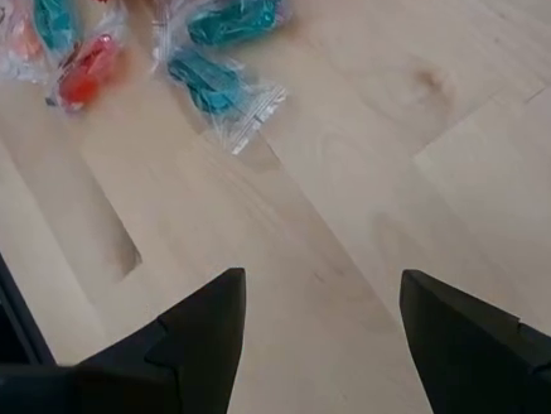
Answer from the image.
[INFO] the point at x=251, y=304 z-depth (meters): 0.20
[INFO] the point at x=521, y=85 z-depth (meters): 0.16
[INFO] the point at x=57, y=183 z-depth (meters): 0.25
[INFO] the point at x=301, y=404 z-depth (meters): 0.19
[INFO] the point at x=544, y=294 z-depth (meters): 0.15
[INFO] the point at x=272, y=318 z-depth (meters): 0.20
